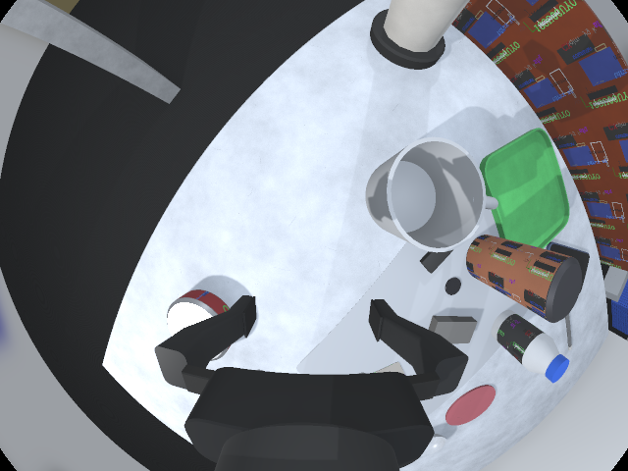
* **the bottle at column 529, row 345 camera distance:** 165 mm
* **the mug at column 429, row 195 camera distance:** 223 mm
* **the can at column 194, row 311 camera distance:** 224 mm
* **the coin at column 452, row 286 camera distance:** 236 mm
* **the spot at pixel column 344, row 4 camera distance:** 791 mm
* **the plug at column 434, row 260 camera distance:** 227 mm
